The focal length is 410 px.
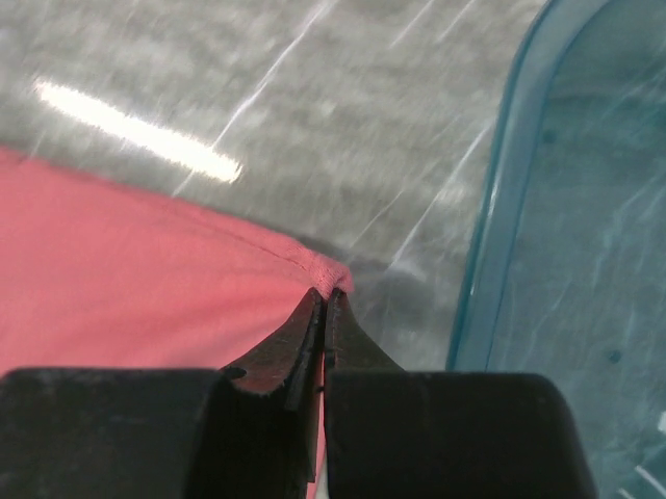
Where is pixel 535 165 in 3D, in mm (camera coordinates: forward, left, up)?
(230, -110, 46)

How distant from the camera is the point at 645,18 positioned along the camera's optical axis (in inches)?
8.82

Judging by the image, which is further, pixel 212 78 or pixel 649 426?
pixel 649 426

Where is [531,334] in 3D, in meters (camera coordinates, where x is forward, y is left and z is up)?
(0.238, -0.111, -0.051)

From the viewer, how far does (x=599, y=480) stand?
0.25m

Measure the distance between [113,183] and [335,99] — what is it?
0.422 feet

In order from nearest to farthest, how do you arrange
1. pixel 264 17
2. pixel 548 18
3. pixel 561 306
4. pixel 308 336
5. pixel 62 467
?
pixel 62 467 → pixel 308 336 → pixel 548 18 → pixel 264 17 → pixel 561 306

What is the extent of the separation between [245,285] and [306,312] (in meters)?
0.11

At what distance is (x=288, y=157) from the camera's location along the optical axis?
22.3cm

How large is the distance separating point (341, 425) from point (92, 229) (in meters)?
0.23

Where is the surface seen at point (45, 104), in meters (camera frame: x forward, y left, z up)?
(0.216, 0.158, 0.076)

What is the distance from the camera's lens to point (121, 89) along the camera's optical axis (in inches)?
8.53

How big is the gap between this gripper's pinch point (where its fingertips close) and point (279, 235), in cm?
8.1

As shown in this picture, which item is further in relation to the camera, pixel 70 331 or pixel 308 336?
pixel 70 331

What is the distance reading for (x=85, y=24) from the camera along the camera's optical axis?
21.3cm

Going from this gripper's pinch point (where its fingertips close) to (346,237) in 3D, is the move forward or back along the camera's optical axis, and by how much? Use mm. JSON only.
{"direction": "forward", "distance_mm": 79}

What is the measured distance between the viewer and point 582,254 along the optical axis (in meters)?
0.23

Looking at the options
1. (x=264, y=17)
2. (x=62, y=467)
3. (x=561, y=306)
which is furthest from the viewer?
(x=561, y=306)

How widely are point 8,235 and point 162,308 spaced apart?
0.297ft

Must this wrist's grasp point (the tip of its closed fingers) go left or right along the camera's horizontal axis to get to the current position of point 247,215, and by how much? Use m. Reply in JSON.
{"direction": "left", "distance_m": 0.046}

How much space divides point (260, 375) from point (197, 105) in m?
0.19

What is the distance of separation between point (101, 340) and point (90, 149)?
105mm

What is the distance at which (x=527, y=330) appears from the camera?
23.8cm

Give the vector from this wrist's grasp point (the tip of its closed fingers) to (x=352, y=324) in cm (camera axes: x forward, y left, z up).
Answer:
(-4.3, -0.8, -0.2)

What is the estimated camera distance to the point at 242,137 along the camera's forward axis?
0.727 ft

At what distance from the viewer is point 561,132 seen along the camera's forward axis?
22.8 centimetres

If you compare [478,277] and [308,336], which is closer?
[308,336]
